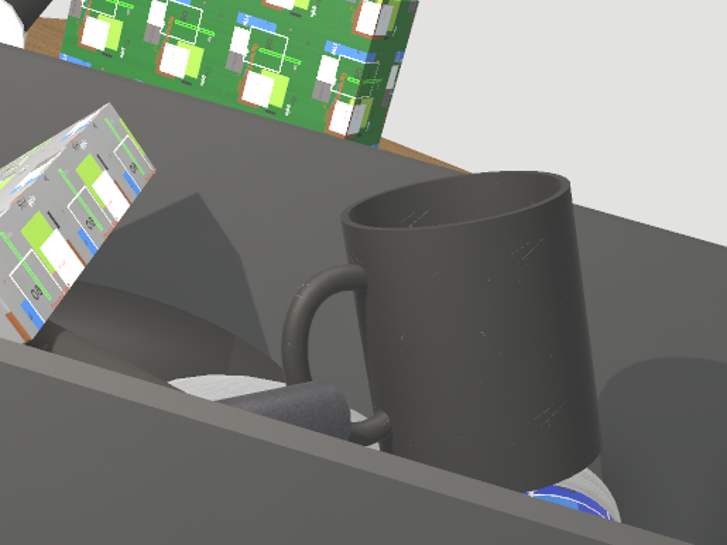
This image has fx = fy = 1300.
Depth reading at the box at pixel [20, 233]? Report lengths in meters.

0.482

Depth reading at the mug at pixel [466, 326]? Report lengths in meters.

0.466

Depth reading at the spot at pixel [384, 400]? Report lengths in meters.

0.496

